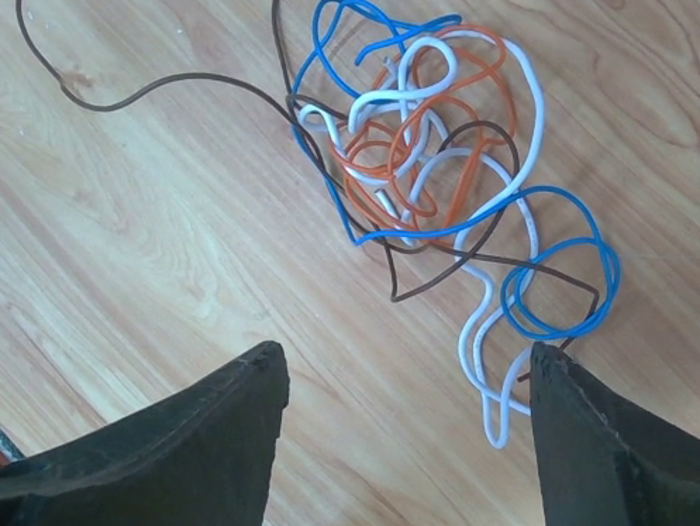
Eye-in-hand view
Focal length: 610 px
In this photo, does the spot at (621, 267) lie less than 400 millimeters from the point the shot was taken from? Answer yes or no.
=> Yes
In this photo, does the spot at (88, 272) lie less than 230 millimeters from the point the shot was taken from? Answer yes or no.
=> No
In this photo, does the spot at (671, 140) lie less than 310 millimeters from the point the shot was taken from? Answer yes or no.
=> Yes
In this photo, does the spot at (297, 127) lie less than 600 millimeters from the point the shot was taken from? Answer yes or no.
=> Yes
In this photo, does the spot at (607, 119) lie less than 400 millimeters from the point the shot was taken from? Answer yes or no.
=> Yes
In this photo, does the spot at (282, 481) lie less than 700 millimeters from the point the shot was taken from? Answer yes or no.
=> Yes
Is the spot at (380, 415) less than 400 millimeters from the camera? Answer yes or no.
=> Yes
